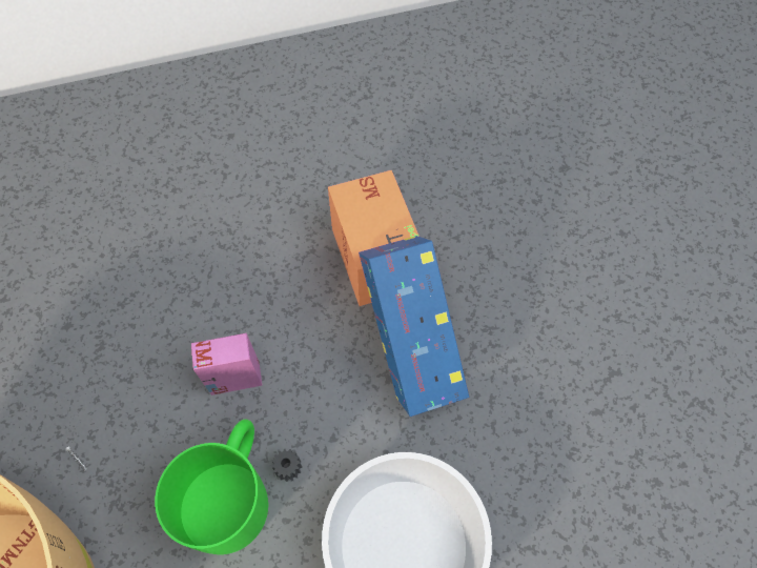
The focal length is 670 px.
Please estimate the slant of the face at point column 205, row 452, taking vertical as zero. 0°.
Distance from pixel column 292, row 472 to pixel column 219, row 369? 4 in.
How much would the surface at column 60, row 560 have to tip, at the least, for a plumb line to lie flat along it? 3°.
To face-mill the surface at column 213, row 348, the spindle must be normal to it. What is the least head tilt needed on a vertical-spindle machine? 0°.
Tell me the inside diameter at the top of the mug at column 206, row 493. 3 in.
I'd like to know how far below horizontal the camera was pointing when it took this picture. 63°.
